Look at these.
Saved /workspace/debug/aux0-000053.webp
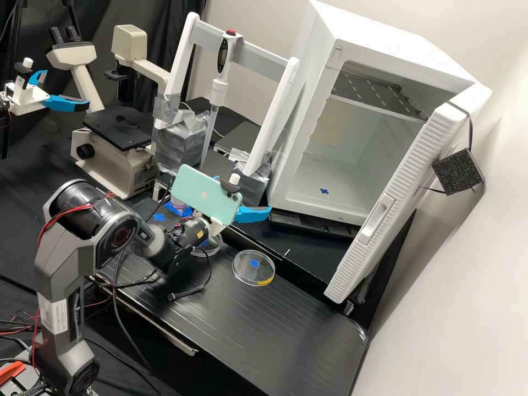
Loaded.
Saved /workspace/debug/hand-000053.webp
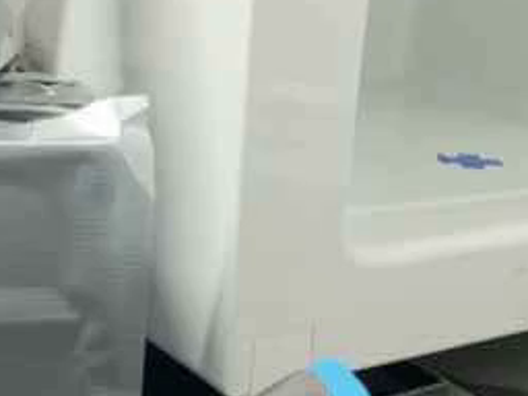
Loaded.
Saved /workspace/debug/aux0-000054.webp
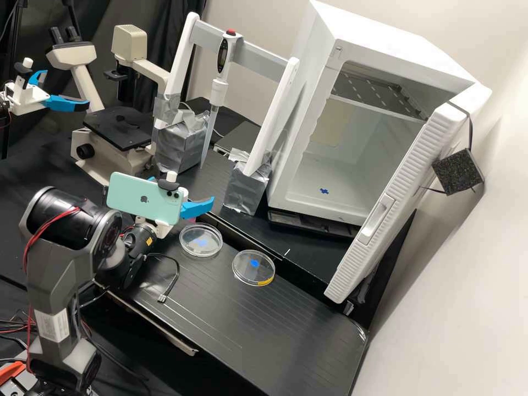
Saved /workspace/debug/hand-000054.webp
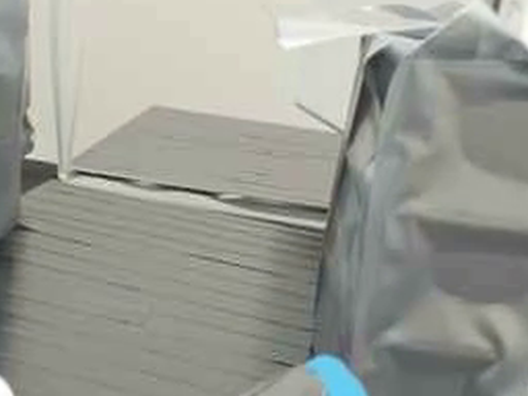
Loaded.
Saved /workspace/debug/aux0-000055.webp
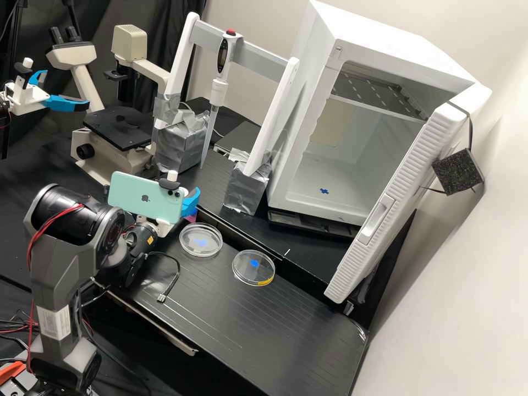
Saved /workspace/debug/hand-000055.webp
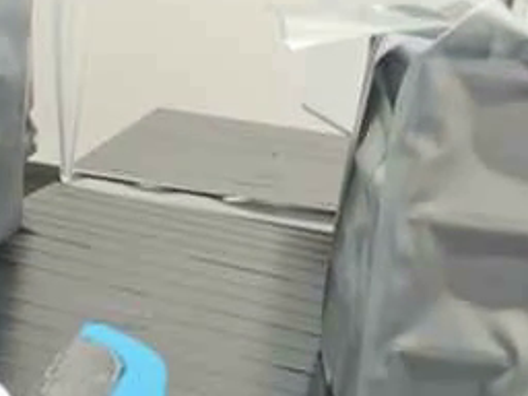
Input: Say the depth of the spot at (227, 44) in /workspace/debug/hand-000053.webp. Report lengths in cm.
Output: 20.7 cm
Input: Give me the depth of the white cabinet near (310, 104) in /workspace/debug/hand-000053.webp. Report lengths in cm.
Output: 21.4 cm
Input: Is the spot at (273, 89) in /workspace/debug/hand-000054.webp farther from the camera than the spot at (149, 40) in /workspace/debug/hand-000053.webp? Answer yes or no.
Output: yes
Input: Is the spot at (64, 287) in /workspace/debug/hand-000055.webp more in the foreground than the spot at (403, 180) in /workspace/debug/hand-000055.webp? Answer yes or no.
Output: no
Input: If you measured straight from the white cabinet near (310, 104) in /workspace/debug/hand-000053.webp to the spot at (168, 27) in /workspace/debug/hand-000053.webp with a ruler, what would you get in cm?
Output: 4.2 cm
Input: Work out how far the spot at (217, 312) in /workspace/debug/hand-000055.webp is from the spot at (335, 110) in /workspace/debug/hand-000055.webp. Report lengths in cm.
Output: 20.7 cm
